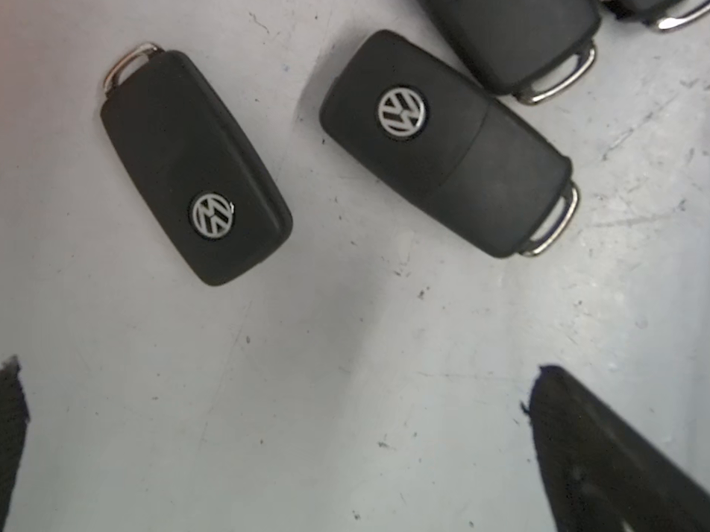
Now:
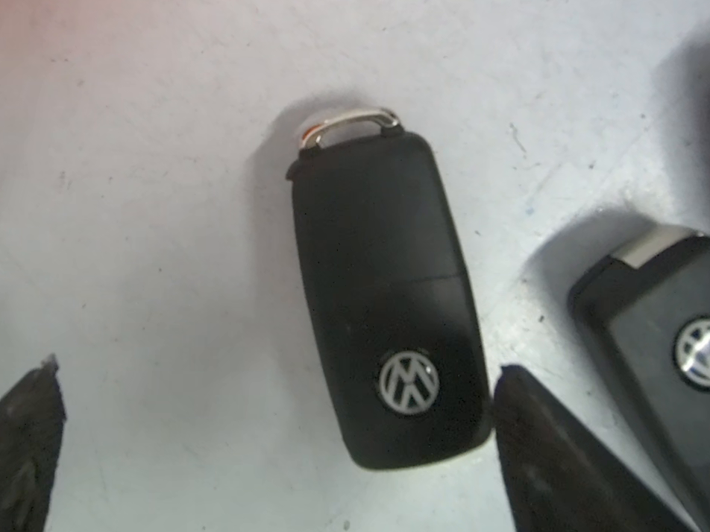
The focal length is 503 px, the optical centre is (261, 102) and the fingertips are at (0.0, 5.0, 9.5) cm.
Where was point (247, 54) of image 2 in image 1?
[66, 46]
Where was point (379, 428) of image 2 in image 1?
[207, 253]
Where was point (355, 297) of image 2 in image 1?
[159, 172]
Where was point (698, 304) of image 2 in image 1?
[384, 81]
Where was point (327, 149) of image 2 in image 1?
[121, 85]
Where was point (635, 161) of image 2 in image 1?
out of view
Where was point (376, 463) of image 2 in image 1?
[219, 279]
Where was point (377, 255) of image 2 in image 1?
[164, 140]
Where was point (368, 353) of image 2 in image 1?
[180, 206]
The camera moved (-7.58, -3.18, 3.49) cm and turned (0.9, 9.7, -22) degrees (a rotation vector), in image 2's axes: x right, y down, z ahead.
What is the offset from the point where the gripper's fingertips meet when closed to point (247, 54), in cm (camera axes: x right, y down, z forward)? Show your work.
In image 1: (66, 46)
Lens distortion: small
With the camera's turn undone = (66, 46) rotated by (-0.9, -9.7, 22) degrees = (1, -42)
Shift in x = 1 - 247 = -246 px
Pixels from centre = 1 - 261 = -260 px
Depth = (focal length · move right - pixels from centre · move ahead) / shift = (503 · (-7.58) - (-260) · 3.49) / (-246) = (-3812.74 - (-907.4)) / (-246) = -2905.34 / (-246) = 11.8 cm
Right of the camera = (x - centre x) · depth / focal length = (247 - 261) · 11.8 / 503 = -0.3 cm
Down from the camera = (y - centre y) · depth / focal length = (54 - 102) · 11.8 / 503 = -1.1 cm
From the fingertips = (right, down, depth) - fingertips = (-0.3, -1.1, 11.8) - (0.0, 5.0, 9.5) = (-0.3, -6.1, 2.3) cm
Is that point where the fingertips would close? no
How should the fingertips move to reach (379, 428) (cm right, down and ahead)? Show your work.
In image 1: (207, 253)
Lens distortion: small
With the camera's turn undone = (207, 253) rotated by (-0.9, -9.7, 22) degrees = (62, 219)
Shift in x = 62 - 379 = -317 px
Pixels from centre = 62 - 261 = -199 px
Depth = (focal length · move right - pixels from centre · move ahead) / shift = (503 · (-7.58) - (-199) · 3.49) / (-317) = (-3812.74 - (-694.51)) / (-317) = -3118.23 / (-317) = 9.8 cm
Right of the camera ≈ 2.3 cm
Down from the camera ≈ 6.0 cm
From the fingertips = (right, down, depth) - fingertips = (2.3, 6.0, 9.8) - (0.0, 5.0, 9.5) = (2.3, 1.0, 0.3) cm
Is that point where the fingertips would close? maybe
